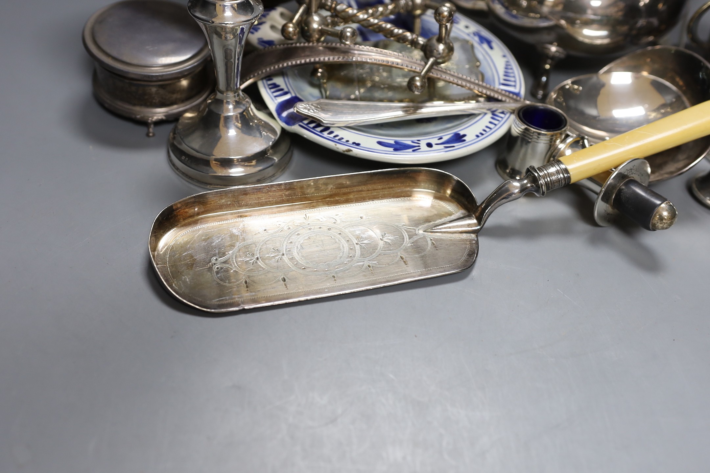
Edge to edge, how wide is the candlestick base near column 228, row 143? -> 8.8 cm.
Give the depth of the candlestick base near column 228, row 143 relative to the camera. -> 60.4 cm.
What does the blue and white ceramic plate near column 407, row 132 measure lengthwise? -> 18.2 cm.
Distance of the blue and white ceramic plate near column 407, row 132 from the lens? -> 63.5 cm.
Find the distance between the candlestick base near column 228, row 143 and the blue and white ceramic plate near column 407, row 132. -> 13.4 cm.
